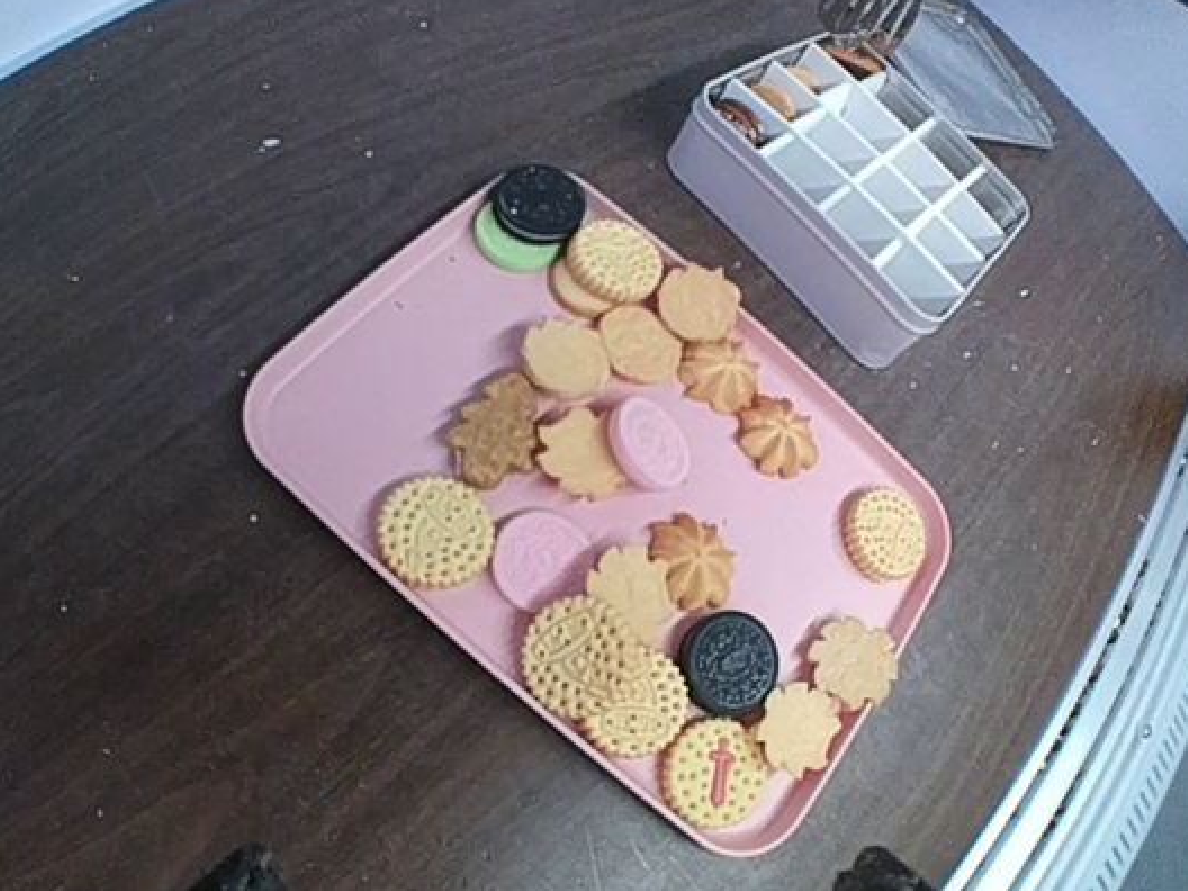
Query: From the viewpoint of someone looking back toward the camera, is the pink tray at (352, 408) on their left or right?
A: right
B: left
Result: A
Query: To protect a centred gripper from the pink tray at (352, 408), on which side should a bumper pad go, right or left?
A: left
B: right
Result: A
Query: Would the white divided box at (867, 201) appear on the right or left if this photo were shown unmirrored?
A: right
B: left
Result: A
